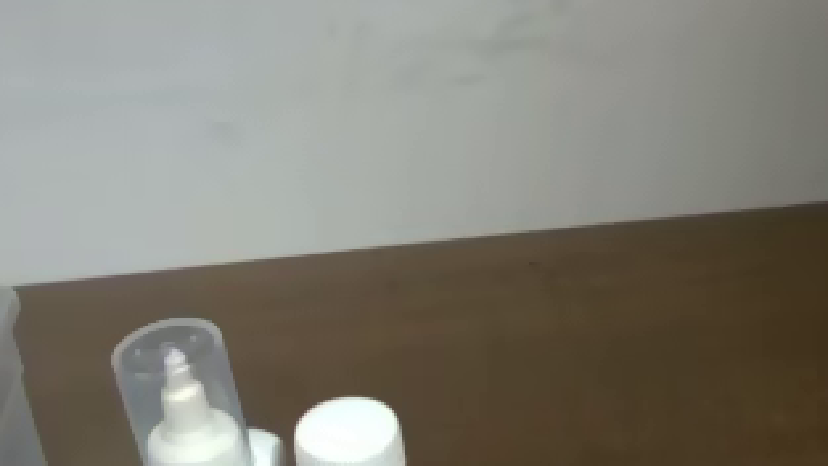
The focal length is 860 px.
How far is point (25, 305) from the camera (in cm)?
60.4
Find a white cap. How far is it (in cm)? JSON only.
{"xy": [350, 451], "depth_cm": 22.8}
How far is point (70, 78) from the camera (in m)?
0.571
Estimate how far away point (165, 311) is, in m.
0.571
